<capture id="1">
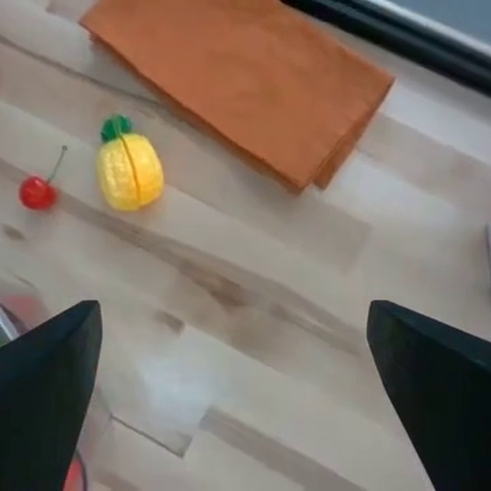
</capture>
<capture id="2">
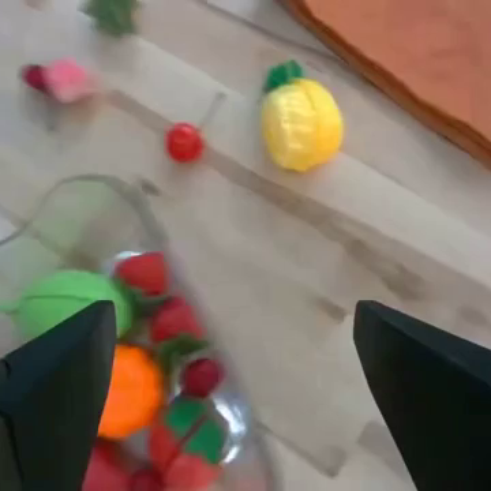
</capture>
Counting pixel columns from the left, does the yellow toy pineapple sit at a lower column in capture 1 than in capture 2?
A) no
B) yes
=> B) yes
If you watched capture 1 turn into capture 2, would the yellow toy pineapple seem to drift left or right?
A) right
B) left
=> A) right
